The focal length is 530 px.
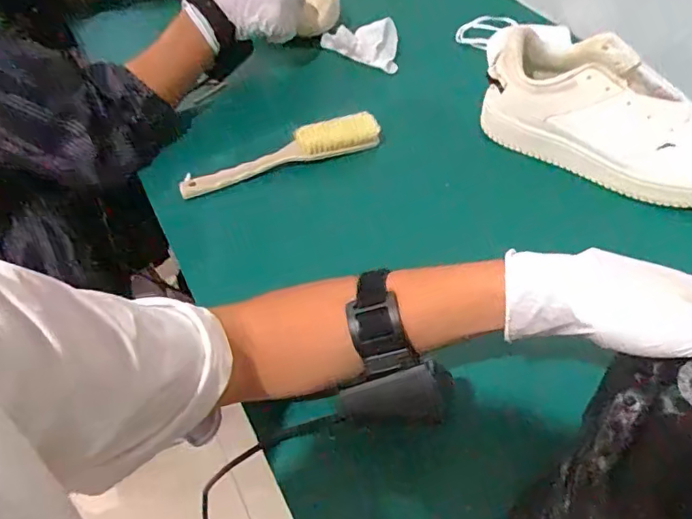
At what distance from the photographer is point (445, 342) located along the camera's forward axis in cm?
34.9

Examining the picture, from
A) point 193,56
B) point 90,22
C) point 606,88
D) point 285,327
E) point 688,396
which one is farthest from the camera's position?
point 90,22

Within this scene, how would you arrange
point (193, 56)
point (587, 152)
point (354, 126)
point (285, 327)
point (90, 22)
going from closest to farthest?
point (285, 327)
point (587, 152)
point (354, 126)
point (193, 56)
point (90, 22)

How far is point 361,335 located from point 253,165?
0.302m

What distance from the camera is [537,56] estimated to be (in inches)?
20.85

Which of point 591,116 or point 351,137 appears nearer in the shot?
point 591,116

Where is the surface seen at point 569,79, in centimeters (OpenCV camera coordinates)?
(21.4, -17.2, 50.1)

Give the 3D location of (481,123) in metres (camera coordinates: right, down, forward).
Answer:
(0.155, -0.155, 0.603)

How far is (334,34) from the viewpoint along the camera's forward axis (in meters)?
0.733

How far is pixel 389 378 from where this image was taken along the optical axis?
35.4 cm

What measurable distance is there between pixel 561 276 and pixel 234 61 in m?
0.521

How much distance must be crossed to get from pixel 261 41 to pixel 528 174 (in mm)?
364

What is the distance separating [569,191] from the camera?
570mm

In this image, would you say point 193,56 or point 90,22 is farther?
point 90,22

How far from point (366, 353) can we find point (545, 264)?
130mm

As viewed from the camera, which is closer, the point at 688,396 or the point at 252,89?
the point at 688,396

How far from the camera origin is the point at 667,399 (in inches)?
12.06

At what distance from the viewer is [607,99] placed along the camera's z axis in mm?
490

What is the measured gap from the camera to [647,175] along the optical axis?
51.1 cm

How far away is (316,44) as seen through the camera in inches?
28.32

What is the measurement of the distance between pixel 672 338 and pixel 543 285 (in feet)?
0.237

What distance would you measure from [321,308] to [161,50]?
421 millimetres

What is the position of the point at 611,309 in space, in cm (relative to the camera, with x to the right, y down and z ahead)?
(15.1, 2.9, 29.8)
